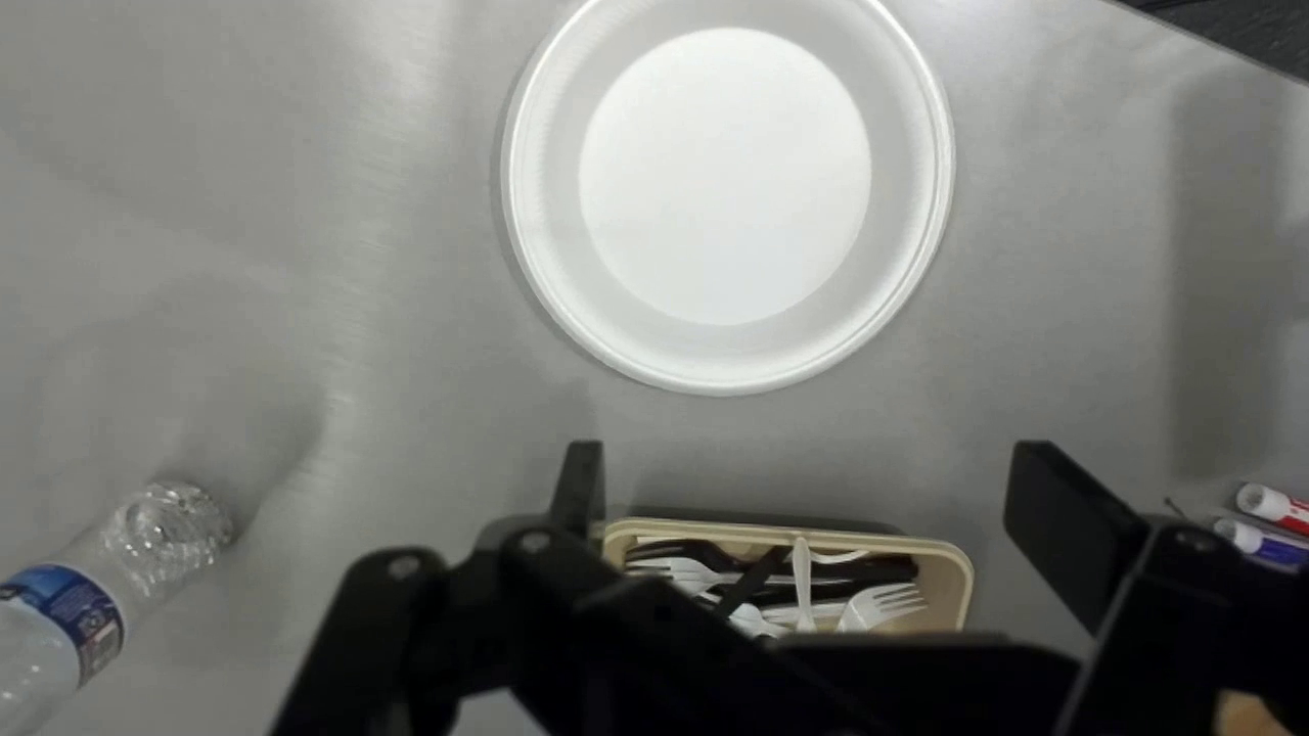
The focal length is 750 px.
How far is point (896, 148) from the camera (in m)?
0.383
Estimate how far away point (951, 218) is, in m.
0.406
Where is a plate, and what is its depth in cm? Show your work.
Location: (726, 173)
Edge pixels: (501, 197), (949, 197)
Size in pixels = 949 - 501 = 448 px
Real size ≈ 22.8 cm
Depth = focal length × real size / size in pixels = 750 × 22.8 / 448 = 38.2 cm
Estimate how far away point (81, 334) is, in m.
0.438
